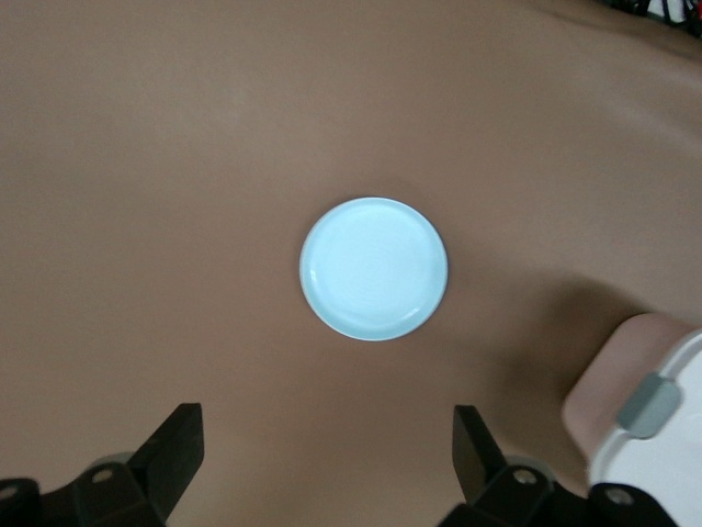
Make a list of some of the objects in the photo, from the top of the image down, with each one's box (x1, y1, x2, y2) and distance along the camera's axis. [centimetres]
1. light blue plate: [301, 198, 448, 340], 55.7 cm
2. pink container with white lid: [563, 314, 702, 527], 41.7 cm

